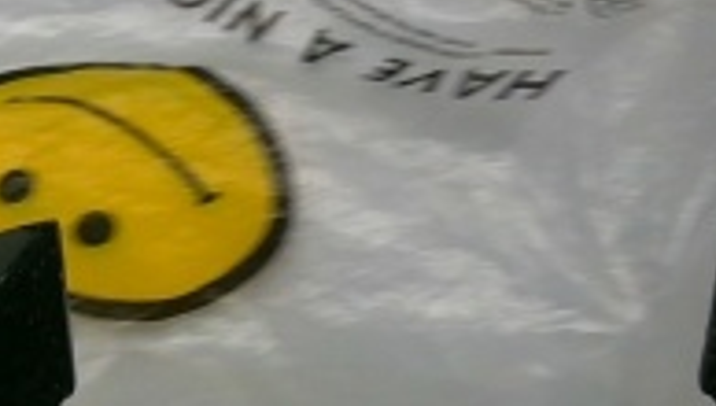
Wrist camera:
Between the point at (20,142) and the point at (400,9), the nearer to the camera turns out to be the point at (20,142).
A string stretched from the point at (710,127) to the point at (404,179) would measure 0.096 metres.
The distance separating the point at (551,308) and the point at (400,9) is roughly 0.119 metres.
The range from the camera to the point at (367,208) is 0.221 metres.
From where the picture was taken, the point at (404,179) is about 0.228 metres away.
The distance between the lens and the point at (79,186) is 0.218 metres.
